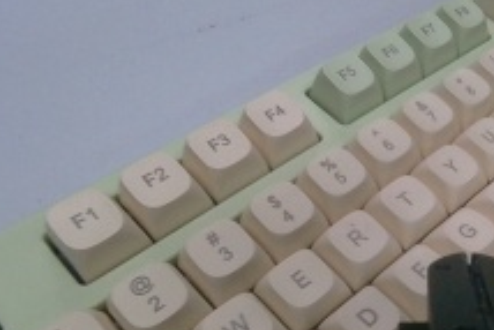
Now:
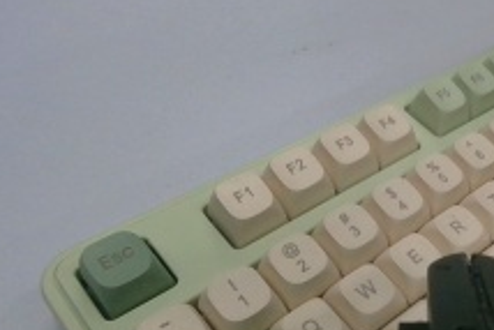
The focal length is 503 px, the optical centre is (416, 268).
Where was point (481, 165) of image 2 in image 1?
[391, 156]
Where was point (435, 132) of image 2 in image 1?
[339, 119]
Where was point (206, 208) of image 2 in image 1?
[47, 236]
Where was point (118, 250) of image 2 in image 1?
out of view
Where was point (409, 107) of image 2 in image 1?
[310, 91]
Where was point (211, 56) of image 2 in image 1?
[101, 42]
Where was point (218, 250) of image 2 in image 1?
[57, 288]
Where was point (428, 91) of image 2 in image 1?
[327, 71]
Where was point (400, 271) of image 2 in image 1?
[281, 299]
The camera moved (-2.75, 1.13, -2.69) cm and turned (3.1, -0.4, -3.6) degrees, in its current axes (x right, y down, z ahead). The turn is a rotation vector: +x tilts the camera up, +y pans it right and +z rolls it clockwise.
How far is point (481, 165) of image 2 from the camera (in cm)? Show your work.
Match in image 1: (391, 156)
Lens distortion: small
Without the rotation = (391, 156) rotated by (-3.1, 0.4, 3.6) degrees = (401, 183)
Shift in x = 401 - 481 = -80 px
Pixels from centre = 401 - 416 = -15 px
Depth = (focal length * move right - pixels from centre * move ahead) / shift = (503 * (-2.75) - (-15) * (-2.69)) / (-80) = (-1383.25 - 40.35) / (-80) = -1423.6 / (-80) = 17.8 cm
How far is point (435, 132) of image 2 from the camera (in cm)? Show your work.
Match in image 1: (339, 119)
Lens distortion: small
Without the rotation = (339, 119) rotated by (-3.1, 0.4, 3.6) degrees = (352, 144)
Shift in x = 352 - 435 = -83 px
Pixels from centre = 352 - 416 = -64 px
Depth = (focal length * move right - pixels from centre * move ahead) / shift = (503 * (-2.75) - (-64) * (-2.69)) / (-83) = (-1383.25 - 172.16) / (-83) = -1555.41 / (-83) = 18.7 cm
